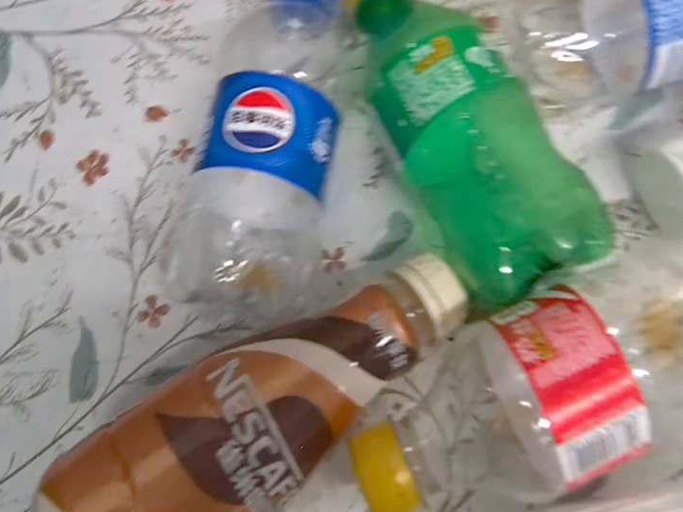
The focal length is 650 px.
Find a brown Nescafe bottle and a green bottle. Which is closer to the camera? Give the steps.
Brown Nescafe bottle: at (190, 468), depth ≈ 20.5 cm
Green bottle: at (516, 209), depth ≈ 23.2 cm
Comparison: 20.5 < 23.2
Closer: brown Nescafe bottle
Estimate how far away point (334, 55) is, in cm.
28.9
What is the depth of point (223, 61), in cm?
32.7
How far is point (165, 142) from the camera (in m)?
0.320
